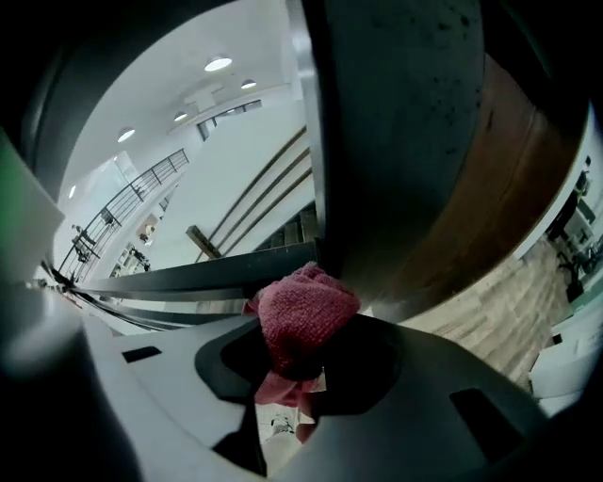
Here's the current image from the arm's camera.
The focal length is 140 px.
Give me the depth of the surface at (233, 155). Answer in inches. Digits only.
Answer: 51.8
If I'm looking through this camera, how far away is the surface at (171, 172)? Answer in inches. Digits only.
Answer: 201.4
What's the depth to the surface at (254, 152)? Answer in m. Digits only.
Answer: 1.318
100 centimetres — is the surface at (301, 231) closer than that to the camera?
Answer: No.
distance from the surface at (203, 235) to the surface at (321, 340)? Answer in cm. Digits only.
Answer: 257.0
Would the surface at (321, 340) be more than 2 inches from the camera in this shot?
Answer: Yes.
